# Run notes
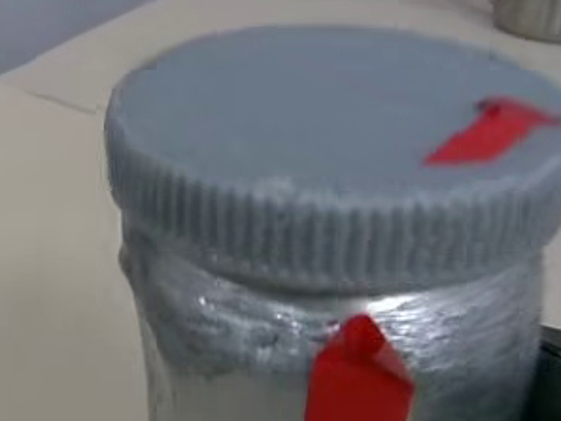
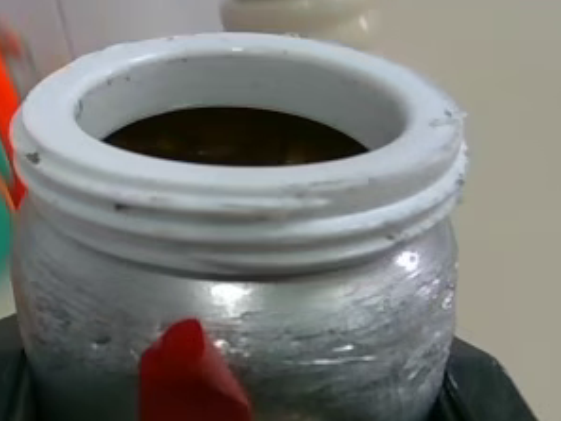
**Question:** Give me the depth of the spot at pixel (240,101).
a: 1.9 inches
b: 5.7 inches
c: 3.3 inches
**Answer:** c

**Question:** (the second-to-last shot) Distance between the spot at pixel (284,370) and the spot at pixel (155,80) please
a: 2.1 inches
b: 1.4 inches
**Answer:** b

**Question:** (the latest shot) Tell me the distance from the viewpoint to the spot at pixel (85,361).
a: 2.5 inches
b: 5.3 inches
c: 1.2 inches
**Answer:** a

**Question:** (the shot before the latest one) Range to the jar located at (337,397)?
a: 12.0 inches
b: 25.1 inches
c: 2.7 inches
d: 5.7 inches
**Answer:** c

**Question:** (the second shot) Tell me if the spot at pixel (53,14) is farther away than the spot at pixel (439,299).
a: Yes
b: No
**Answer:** a

